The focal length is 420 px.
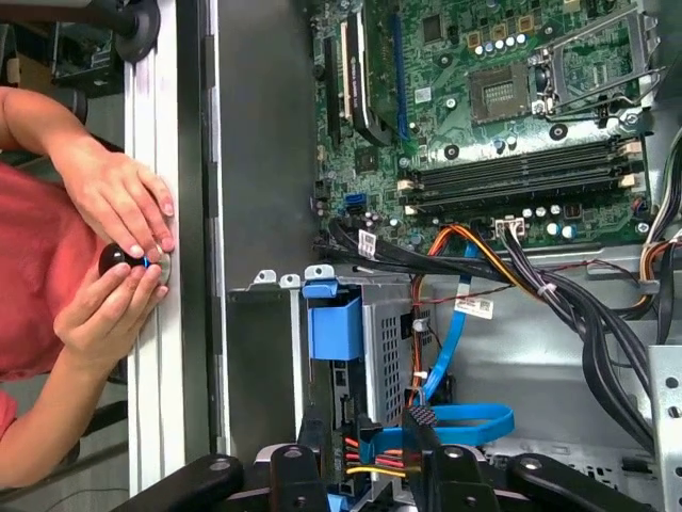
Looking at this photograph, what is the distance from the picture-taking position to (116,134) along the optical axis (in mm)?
1891

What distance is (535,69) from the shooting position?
306 millimetres

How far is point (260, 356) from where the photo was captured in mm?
295

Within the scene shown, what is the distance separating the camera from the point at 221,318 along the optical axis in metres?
0.235

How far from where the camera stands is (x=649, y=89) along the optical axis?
0.266 m

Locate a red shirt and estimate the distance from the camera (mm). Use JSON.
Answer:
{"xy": [28, 277], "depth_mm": 636}

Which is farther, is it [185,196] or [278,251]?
[278,251]

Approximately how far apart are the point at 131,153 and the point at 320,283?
44.0cm

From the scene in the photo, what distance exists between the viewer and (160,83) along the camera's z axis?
0.521 m

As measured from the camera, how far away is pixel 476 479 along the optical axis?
0.099 m

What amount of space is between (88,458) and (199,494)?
1.488 metres

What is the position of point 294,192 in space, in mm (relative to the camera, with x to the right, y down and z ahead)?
(-35, -55, 343)

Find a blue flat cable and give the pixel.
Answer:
(459, 416)

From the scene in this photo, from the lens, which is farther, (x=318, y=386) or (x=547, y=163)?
(x=547, y=163)

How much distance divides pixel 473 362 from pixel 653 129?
0.674ft

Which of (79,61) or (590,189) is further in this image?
(79,61)

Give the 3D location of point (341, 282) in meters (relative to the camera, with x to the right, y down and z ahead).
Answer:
(0.002, 0.011, 0.216)

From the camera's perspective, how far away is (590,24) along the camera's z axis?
0.918ft

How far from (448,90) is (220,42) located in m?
0.180
